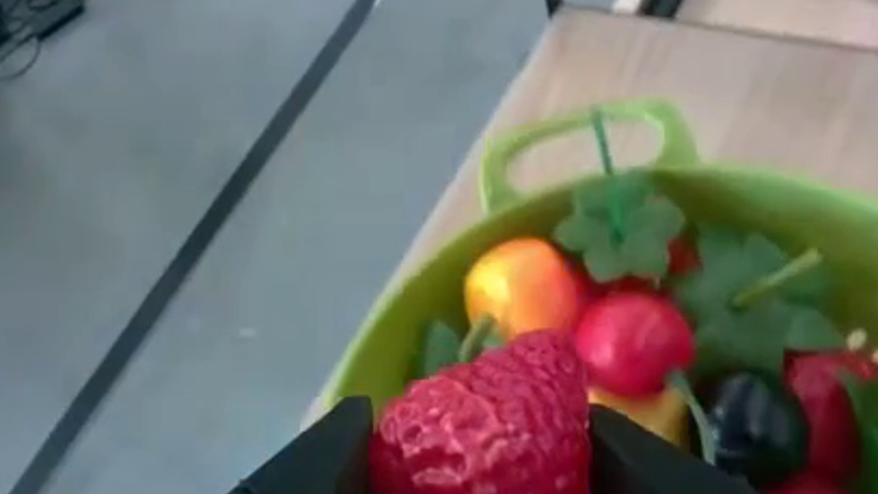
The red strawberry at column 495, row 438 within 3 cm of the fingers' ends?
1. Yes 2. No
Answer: 1
